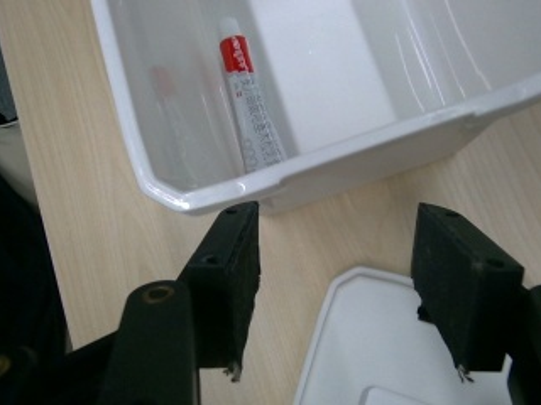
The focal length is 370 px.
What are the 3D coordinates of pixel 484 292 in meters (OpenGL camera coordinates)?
(0.041, -0.017, -0.067)

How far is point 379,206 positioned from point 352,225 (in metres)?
0.02

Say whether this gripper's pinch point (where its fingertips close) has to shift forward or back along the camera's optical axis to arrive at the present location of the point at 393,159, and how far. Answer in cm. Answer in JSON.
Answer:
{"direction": "forward", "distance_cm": 7.7}

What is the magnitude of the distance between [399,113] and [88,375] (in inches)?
9.59

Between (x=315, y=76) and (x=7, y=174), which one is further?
(x=7, y=174)

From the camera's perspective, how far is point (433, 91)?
9.88 inches

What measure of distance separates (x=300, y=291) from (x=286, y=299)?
11mm

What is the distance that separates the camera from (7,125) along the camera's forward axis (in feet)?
1.42

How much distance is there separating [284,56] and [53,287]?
0.30 meters

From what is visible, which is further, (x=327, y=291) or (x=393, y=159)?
(x=327, y=291)

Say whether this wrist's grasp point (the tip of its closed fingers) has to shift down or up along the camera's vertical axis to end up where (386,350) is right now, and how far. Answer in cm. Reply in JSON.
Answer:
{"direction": "down", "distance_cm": 8.1}

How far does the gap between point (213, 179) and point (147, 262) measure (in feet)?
0.26

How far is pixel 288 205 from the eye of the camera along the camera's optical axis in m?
0.24

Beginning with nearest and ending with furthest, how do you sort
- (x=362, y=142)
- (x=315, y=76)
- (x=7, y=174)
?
(x=362, y=142), (x=315, y=76), (x=7, y=174)

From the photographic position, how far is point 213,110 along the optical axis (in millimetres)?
284

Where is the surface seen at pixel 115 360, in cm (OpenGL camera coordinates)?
(-2.2, -2.3, -5.5)

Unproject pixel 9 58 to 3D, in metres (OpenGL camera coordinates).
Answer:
(-0.221, 0.123, -0.330)

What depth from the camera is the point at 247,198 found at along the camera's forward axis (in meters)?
0.14

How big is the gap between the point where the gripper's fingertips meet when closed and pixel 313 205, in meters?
0.15

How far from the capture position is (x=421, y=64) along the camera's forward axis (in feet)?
0.84

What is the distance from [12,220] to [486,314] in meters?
0.42

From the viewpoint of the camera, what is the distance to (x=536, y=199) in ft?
0.76

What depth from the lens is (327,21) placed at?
27.4 cm

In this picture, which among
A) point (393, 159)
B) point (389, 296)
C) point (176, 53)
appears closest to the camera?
point (393, 159)

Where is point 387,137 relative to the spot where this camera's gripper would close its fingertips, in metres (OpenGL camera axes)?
(0.024, 0.030, -0.016)

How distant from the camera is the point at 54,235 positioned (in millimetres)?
298

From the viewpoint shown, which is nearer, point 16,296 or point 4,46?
point 4,46
